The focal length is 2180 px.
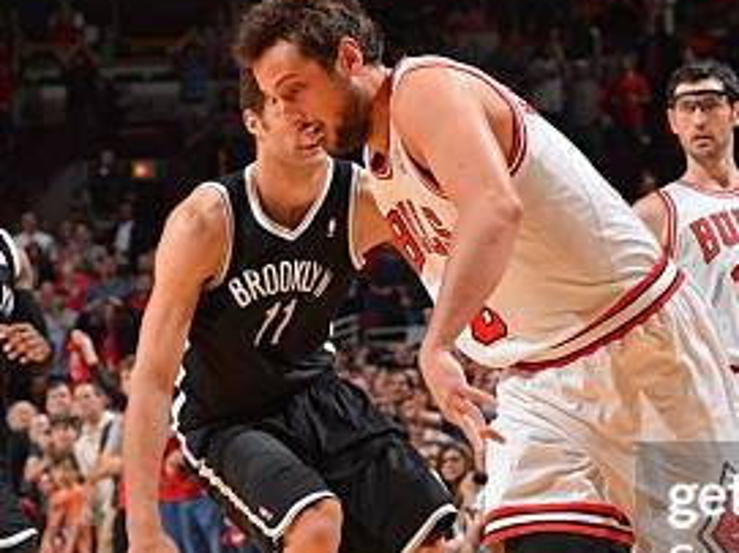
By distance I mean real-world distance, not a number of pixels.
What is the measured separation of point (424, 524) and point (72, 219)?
18588mm

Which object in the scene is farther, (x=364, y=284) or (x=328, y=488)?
(x=364, y=284)

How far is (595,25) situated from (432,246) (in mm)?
18988

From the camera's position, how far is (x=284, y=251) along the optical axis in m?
6.27

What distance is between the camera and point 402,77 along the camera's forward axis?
4.56 metres

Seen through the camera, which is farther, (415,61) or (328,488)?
(328,488)

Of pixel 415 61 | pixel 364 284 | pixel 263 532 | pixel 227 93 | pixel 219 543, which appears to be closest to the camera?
pixel 415 61

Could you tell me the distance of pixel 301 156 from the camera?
20.1ft

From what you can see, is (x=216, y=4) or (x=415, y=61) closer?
(x=415, y=61)

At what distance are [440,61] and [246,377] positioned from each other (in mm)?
2013

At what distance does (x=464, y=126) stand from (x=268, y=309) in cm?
202

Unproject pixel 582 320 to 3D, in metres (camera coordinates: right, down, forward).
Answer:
(0.46, 0.09, 4.64)

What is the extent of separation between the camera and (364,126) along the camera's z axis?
471 cm

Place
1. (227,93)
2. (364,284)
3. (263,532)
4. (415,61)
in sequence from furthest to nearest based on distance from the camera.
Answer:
(227,93) → (364,284) → (263,532) → (415,61)

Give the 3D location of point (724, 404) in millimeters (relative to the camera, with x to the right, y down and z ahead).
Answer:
(772, 279, 4706)

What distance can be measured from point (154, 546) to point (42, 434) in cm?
984

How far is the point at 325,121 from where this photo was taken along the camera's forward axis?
15.4 feet

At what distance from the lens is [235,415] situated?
21.2 ft

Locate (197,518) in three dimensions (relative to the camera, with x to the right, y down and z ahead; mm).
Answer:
(-1026, 1451, 13045)

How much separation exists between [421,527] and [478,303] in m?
2.07

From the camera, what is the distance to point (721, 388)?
472cm

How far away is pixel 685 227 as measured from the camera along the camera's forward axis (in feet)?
21.9

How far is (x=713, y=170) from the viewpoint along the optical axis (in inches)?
269
